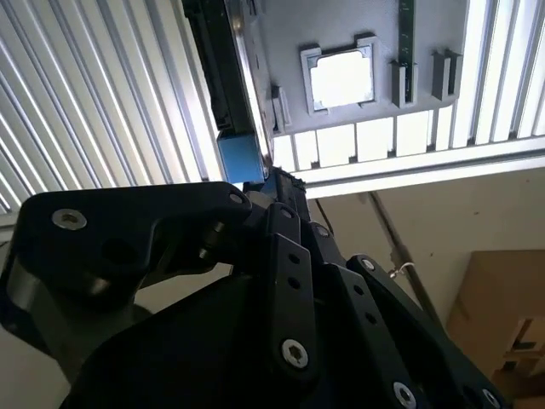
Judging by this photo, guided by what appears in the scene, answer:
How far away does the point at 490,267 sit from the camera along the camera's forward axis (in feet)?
4.426

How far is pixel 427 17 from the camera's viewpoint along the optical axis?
0.892 ft

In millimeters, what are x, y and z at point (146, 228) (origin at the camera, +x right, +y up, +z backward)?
(-30, -6, -82)

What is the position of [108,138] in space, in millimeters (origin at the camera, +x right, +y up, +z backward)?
(-166, 66, -344)

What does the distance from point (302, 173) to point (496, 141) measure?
0.197 meters

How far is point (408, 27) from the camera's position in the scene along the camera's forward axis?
0.266 metres

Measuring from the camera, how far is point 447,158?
0.346m

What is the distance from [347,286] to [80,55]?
324mm

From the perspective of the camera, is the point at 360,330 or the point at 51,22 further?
the point at 51,22

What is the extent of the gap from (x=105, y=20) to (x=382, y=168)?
294 mm

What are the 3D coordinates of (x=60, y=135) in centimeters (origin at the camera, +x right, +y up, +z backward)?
(-21.7, 6.9, -34.4)

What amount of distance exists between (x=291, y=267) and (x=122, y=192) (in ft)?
0.162

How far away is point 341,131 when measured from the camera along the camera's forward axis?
33.3 cm

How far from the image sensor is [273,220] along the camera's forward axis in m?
0.113

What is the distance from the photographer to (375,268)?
0.117 meters

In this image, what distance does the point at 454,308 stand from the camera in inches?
62.12

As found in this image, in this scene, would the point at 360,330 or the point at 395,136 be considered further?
the point at 395,136

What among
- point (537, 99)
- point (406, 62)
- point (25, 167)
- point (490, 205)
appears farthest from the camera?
point (490, 205)

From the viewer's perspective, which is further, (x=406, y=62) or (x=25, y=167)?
(x=25, y=167)

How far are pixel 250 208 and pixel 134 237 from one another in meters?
0.044

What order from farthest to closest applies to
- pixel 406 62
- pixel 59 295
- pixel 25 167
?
pixel 25 167 > pixel 406 62 > pixel 59 295

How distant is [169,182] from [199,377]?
33.3 centimetres

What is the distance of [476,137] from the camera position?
13.07 inches
